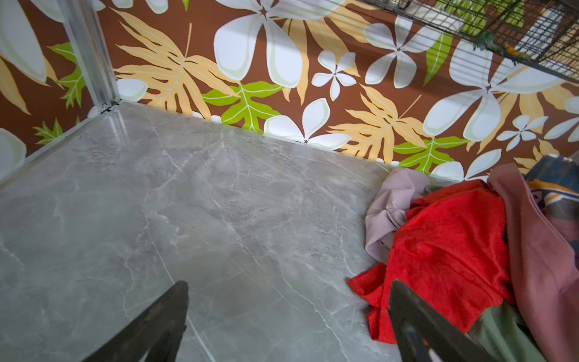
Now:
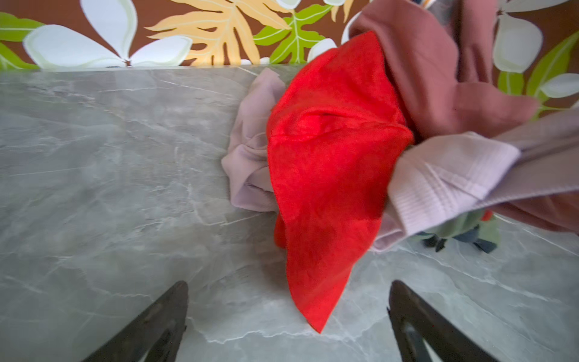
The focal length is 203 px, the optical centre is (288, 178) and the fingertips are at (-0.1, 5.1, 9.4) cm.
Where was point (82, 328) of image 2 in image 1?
[277, 302]
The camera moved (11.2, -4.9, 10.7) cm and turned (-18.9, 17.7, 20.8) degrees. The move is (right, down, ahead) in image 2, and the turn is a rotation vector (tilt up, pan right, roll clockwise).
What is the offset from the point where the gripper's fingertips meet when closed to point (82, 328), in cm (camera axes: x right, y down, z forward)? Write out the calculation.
Match in image 1: (277, 302)
Lens distortion: small
With the camera's turn undone = (277, 302) rotated by (18.9, -17.7, -20.8) degrees = (248, 233)
Shift in x = 248 - 82 = 166 px
Pixels from centre = 248 - 288 = -40 px
Depth = (focal length * move right - pixels from centre * move ahead) / shift = (203 * 11.2 - (-40) * 10.7) / 166 = (2273.6 - (-428)) / 166 = 2701.6 / 166 = 16.3 cm
Right of the camera ~ -16.6 cm
Down from the camera ~ 11.3 cm
Offset = (right, down, depth) - fingertips = (-16.6, 11.3, 16.3) - (-0.1, 5.1, 9.4) = (-16.5, 6.2, 6.9) cm
Between the fingers? no
